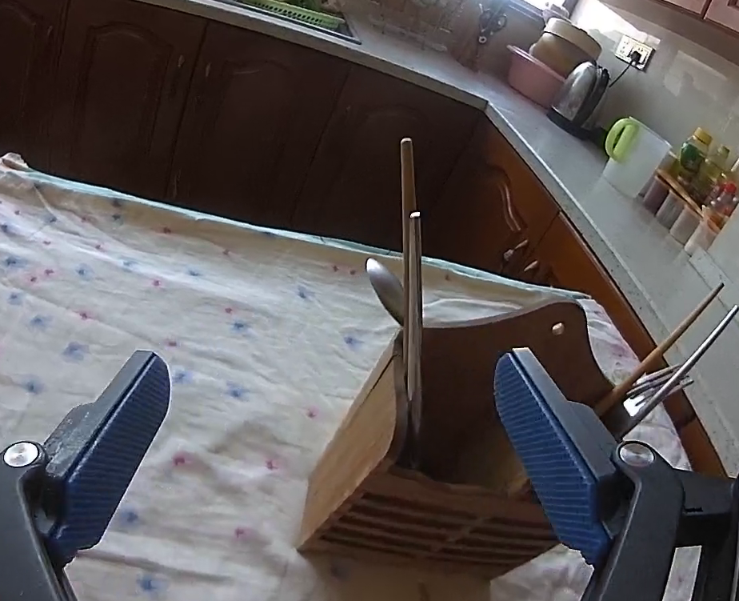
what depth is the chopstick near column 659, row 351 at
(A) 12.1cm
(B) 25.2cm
(B)

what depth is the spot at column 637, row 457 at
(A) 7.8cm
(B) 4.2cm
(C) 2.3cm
(A)

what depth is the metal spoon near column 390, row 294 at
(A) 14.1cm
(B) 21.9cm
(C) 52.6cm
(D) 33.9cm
(B)

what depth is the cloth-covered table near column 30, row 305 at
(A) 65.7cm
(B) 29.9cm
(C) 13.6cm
(B)

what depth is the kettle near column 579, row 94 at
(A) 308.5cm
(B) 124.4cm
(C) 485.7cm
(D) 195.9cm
(B)

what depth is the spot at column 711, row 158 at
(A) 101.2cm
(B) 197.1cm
(A)

